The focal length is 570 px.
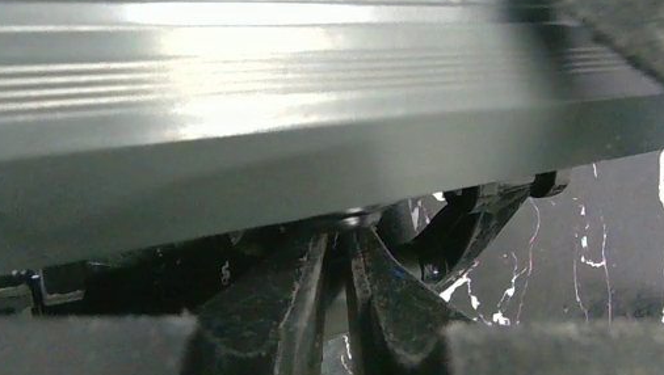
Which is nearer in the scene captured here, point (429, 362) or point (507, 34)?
point (429, 362)

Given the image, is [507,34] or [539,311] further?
[539,311]

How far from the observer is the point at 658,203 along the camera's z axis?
257mm

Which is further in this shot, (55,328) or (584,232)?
(584,232)

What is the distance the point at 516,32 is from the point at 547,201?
0.539ft

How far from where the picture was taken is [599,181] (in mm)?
235

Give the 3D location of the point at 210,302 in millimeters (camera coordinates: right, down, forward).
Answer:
(-19, 17, 88)

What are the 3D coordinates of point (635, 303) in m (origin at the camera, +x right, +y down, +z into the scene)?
(0.139, 0.053, 0.257)

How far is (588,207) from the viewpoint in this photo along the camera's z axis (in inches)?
9.18

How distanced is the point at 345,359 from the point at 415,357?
0.148m

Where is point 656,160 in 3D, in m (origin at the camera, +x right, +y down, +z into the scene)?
(0.148, -0.012, 0.253)

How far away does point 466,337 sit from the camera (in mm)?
35

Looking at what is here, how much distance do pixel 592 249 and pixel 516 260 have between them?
4.6 centimetres

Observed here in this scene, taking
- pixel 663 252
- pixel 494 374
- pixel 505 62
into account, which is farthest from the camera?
pixel 663 252

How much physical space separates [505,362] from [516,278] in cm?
19.5

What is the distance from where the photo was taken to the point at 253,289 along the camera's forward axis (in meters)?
0.094

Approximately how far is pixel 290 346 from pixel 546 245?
0.168m

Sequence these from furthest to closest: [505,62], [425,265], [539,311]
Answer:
1. [539,311]
2. [425,265]
3. [505,62]

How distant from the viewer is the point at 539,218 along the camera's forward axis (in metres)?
0.219

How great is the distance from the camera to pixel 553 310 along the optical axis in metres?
0.229

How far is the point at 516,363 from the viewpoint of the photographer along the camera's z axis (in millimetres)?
33

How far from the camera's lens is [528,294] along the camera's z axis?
221mm

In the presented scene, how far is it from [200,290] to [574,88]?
3.29 inches
